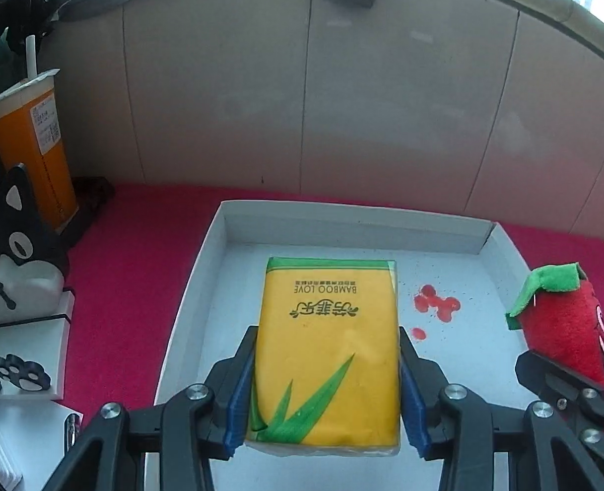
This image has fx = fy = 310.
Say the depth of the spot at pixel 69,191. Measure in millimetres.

256 millimetres

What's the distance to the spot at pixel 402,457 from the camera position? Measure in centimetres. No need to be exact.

14 centimetres

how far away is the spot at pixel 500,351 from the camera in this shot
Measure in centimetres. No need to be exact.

19 centimetres

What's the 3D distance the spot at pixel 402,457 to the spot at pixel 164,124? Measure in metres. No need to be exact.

0.36 metres

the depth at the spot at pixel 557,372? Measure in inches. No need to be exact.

3 inches

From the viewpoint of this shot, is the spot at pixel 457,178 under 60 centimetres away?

yes

